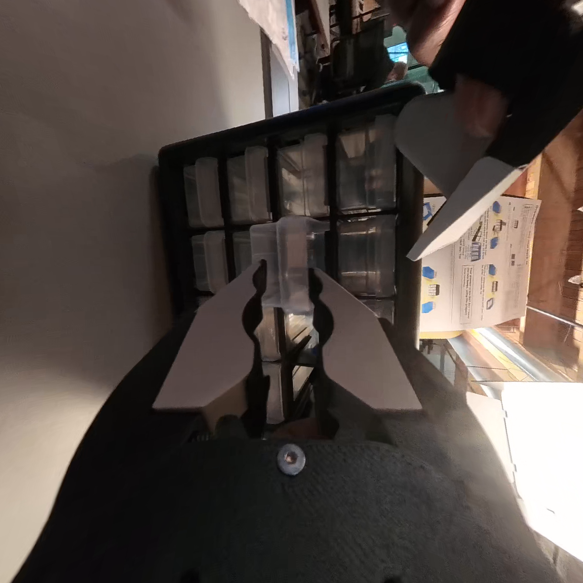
Question: How much farther off is the spot at (x=539, y=489) than the spot at (x=312, y=172), in millimetres? Leave out the unit.
Answer: 272

Question: Distance from camera to the spot at (x=366, y=377): does it exceed 50 mm? Answer yes or no.
Answer: Yes

Question: camera to the spot at (x=25, y=260) distance pls
Use millimetres. Leave out the unit.
Answer: 140

Question: How much distance separates the camera from the spot at (x=29, y=228), in millimetres? Leave out the unit.
Answer: 142

Question: Please report the distance between the lens and the spot at (x=39, y=20). Use millimetres. Leave out the unit.
Answer: 145

